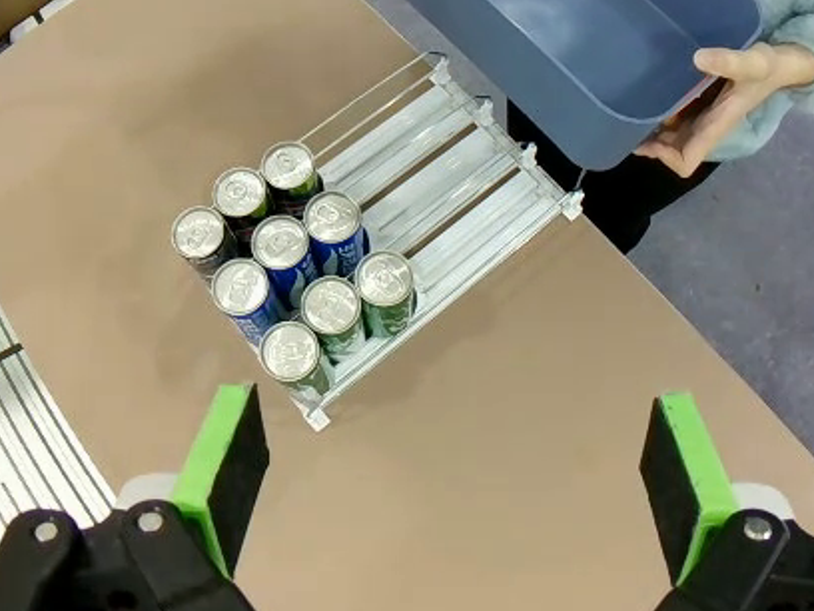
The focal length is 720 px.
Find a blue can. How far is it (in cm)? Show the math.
Position in the image: (332, 218)
Endpoints: (309, 243), (361, 227)
Span in the image = sqrt((361 - 309)**2 + (243 - 227)**2) = 54 px
Real span ~ 4.8 cm
Distance from the camera = focal length * real span / span in the image = 720 * 4.8 / 54 = 64.0 cm
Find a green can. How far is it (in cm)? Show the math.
Position in the image: (386, 276)
Endpoints: (362, 298), (413, 288)
Span in the image = sqrt((413 - 362)**2 + (298 - 288)**2) = 52 px
Real span ~ 4.5 cm
Distance from the camera = focal length * real span / span in the image = 720 * 4.5 / 52 = 62.3 cm
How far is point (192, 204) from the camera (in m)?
0.791
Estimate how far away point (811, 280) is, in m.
1.770
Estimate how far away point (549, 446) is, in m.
0.701
